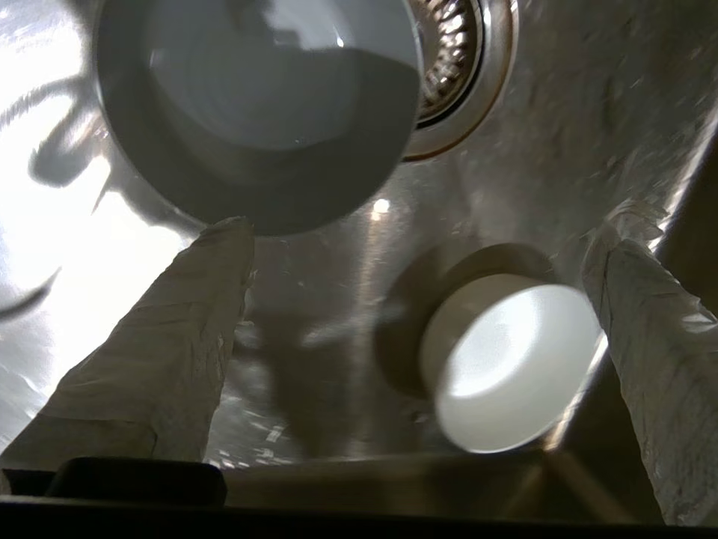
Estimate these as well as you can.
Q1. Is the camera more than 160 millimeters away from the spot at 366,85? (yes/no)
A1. yes

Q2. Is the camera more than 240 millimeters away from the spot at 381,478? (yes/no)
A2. yes

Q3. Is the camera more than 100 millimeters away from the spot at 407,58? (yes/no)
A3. yes

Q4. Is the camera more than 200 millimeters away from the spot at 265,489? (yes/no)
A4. yes

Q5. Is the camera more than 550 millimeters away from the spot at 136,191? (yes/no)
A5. no

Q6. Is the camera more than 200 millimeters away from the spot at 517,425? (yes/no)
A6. yes

